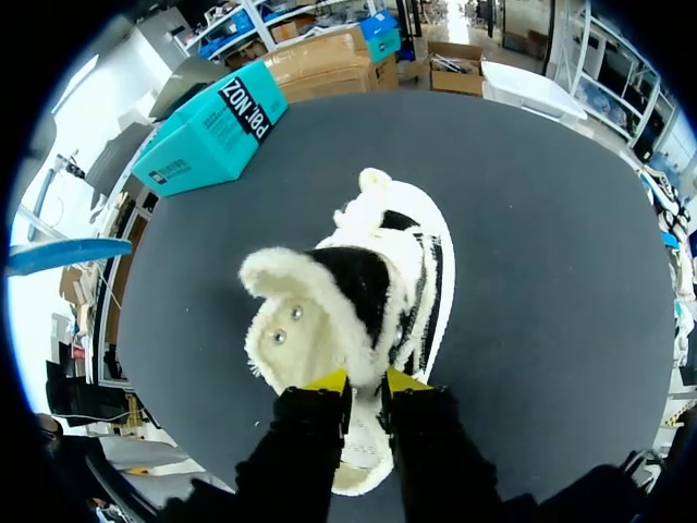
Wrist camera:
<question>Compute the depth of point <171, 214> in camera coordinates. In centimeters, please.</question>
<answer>36.3 centimeters</answer>
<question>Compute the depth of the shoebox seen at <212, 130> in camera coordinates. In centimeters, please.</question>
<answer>23.2 centimeters</answer>
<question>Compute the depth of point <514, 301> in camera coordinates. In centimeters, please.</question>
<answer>17.8 centimeters</answer>
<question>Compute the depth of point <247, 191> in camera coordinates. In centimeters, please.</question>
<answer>30.3 centimeters</answer>
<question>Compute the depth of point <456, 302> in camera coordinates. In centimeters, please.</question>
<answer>19.1 centimeters</answer>
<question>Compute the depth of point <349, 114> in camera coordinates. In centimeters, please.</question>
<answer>31.7 centimeters</answer>
